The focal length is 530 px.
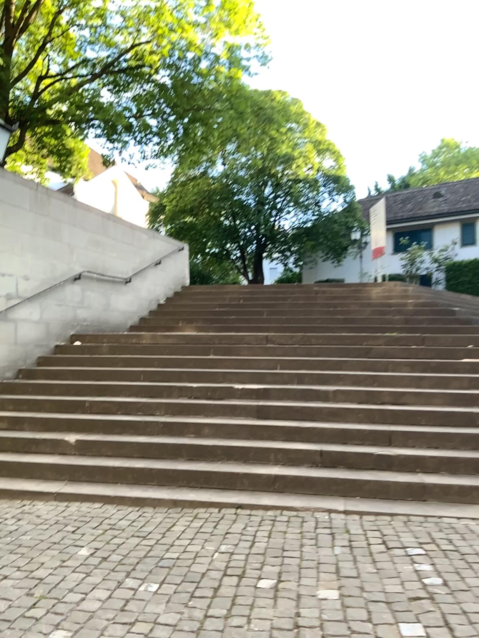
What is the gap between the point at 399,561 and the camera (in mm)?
3154

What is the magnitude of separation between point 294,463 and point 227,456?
0.62m

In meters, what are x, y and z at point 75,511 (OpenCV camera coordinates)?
(-1.28, 1.56, 4.15)

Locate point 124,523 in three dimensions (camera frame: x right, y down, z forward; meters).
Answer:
(-0.83, 1.54, 3.86)

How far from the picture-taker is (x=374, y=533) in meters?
3.59

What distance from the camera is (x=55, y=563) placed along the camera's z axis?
321 cm

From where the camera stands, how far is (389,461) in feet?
14.7

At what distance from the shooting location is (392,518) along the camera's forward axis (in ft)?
12.7

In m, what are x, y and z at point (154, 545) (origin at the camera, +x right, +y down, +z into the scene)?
(-0.54, 1.52, 3.45)

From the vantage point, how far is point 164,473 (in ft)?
15.6

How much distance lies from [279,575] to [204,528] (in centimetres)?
88

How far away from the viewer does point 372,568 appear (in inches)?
121

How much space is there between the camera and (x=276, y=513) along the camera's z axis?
13.2 ft

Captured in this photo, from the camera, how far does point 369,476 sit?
4316 mm
